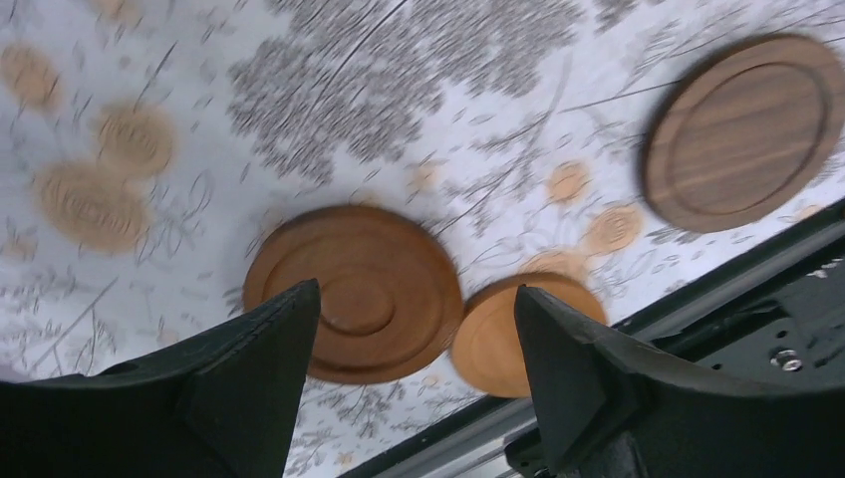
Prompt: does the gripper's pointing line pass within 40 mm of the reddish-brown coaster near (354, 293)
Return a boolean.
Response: false

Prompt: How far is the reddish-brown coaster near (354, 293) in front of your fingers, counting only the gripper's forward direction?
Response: About 4 cm.

